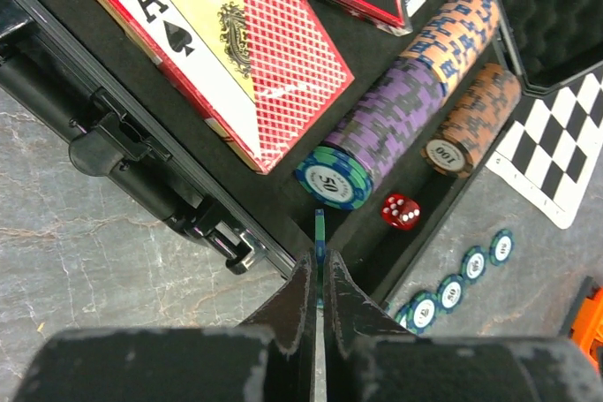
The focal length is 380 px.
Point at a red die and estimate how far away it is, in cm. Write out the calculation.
Pixel: (399, 212)
Opposite edges: (384, 205), (418, 220)
Span in the image = √((418 − 384)² + (220 − 205)²) = 37 px
Real span ≈ 2.4 cm
Distance from the camera = focal length × real span ÷ span in the image = 380 × 2.4 ÷ 37 = 24.6 cm
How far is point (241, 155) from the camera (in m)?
0.16
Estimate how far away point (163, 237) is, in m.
0.22
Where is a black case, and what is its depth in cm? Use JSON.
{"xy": [51, 48], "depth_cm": 13.5}
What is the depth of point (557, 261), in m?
0.48
